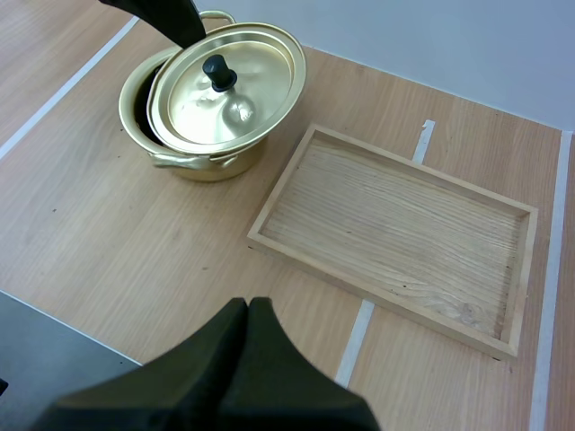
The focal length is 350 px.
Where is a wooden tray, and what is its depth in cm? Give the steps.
Location: (429, 246)
Edges: (280, 177), (525, 287)
Span in pixels = √((525 - 280)² + (287 - 177)²) = 269 px
Real span ≈ 25.9 cm
Depth = focal length · real span / span in pixels = 350 · 25.9 / 269 = 33.7 cm
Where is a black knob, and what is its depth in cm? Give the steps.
Location: (222, 76)
Edges: (211, 57), (228, 88)
Span in pixels = √((228 - 211)² + (88 - 57)²) = 35 px
Real span ≈ 3.2 cm
Depth = focal length · real span / span in pixels = 350 · 3.2 / 35 = 32.0 cm
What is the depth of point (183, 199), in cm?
38.0
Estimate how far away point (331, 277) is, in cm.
32.8
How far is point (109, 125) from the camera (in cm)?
42.3
